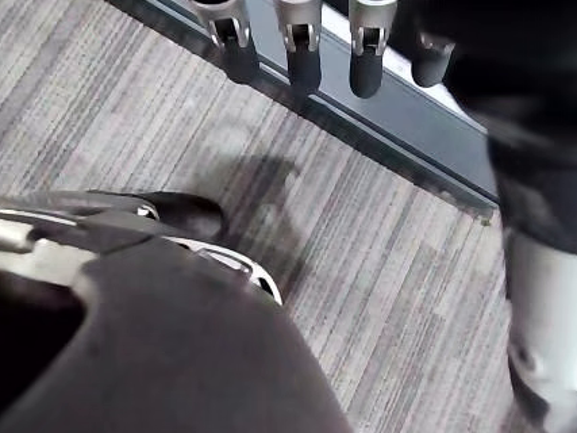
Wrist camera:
the depth at pixel (x=46, y=122) in centimeters? A rough figure will do. -> 56 cm
the depth at pixel (x=73, y=418) in centimeters? A rough figure will do. -> 9 cm
the depth at pixel (x=452, y=199) in centimeters? A rough figure will do. -> 61 cm
the depth at pixel (x=450, y=330) in centimeters? A rough figure will do. -> 62 cm
the depth at pixel (x=116, y=386) in centimeters? A rough figure will do. -> 10 cm
the depth at pixel (x=89, y=344) in centimeters? A rough figure will do. -> 11 cm
What depth would a depth sensor at the camera report for pixel (x=164, y=141) in centimeters? A rough figure will do. -> 57 cm
What is the direct line distance between pixel (x=89, y=344) and pixel (x=164, y=141) in centimeters? A rough figure will do. -> 50 cm
